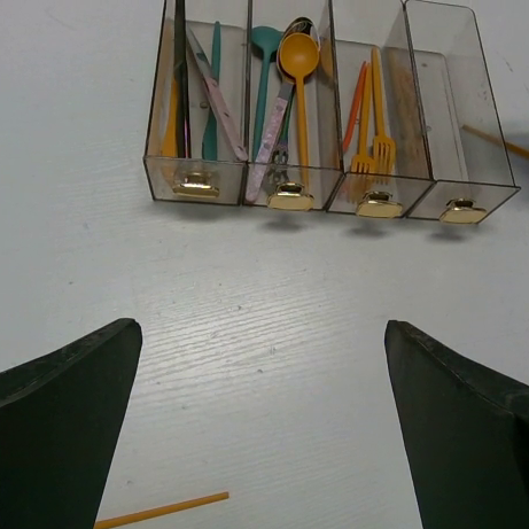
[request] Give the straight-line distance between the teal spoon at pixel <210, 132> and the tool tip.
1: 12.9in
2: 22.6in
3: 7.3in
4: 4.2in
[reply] 1
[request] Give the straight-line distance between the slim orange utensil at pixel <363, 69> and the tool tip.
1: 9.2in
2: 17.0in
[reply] 2
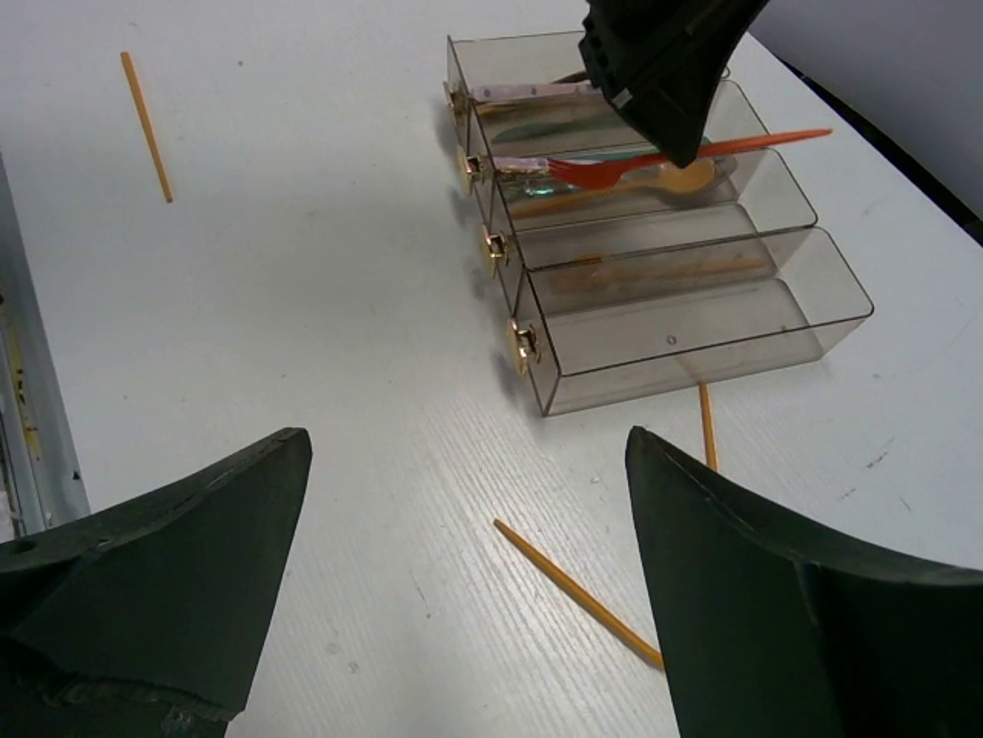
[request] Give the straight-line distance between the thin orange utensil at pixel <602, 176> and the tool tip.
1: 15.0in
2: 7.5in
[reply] 1
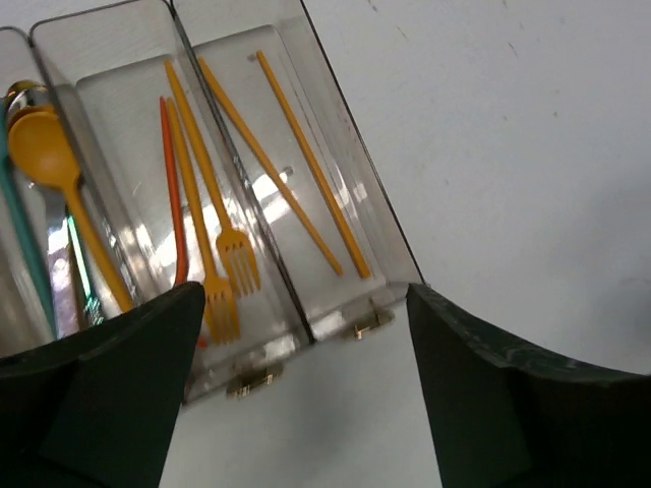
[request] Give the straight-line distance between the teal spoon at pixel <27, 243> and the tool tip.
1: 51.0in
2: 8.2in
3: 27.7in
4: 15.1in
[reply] 2
